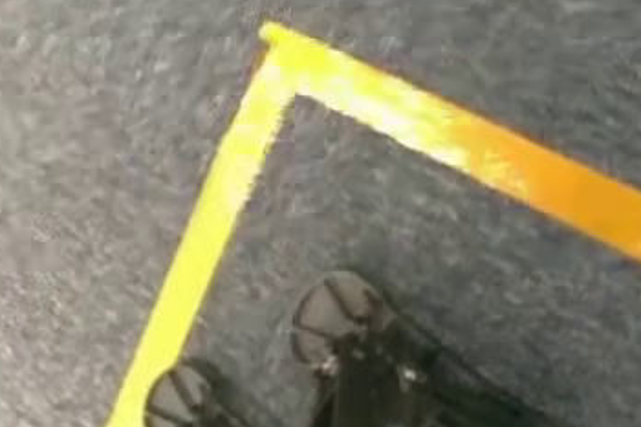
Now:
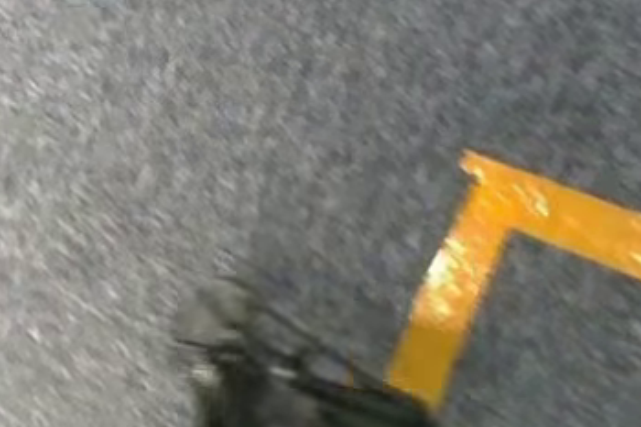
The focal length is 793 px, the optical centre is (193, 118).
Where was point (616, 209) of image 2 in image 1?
out of view
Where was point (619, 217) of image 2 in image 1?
out of view
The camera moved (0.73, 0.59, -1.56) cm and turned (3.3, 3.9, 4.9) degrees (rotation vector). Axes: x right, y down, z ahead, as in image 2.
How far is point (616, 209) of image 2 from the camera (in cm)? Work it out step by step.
In image 1: out of view, so can't triangulate
Depth ≈ 30.1 cm
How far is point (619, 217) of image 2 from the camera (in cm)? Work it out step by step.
In image 1: out of view, so can't triangulate
Depth ≈ 30.0 cm
